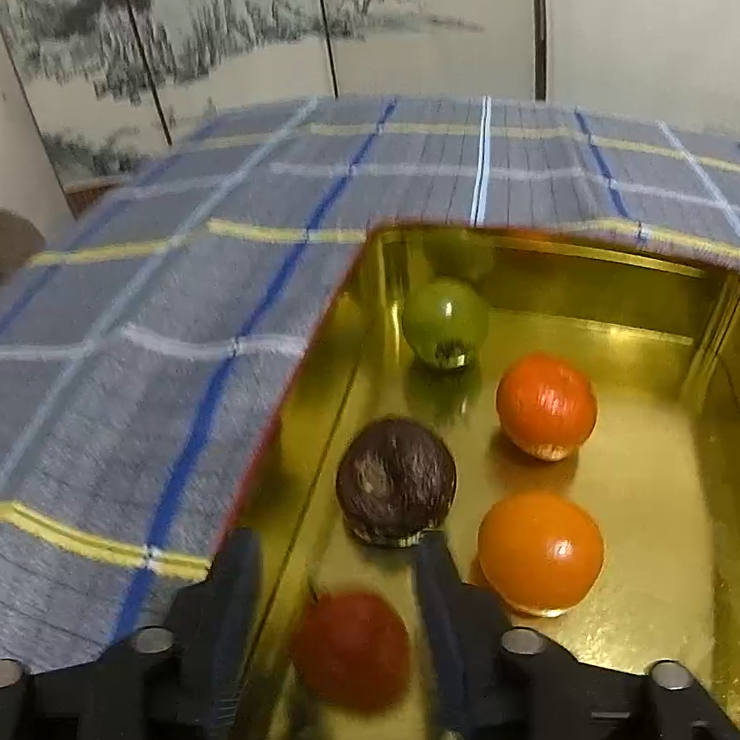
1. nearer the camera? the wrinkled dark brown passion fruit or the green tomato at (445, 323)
wrinkled dark brown passion fruit
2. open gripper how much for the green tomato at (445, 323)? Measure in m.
0.036
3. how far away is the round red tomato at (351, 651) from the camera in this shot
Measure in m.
0.123
